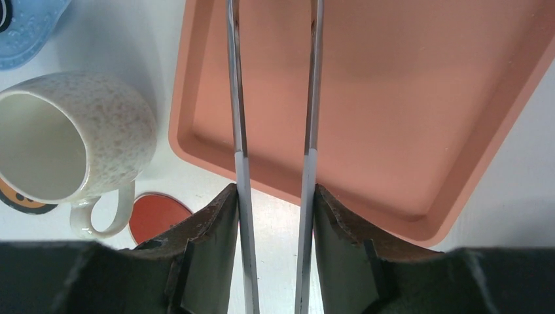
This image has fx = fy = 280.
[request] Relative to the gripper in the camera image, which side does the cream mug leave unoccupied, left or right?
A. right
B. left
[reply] A. right
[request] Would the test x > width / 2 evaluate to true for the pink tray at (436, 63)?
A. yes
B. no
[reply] A. yes
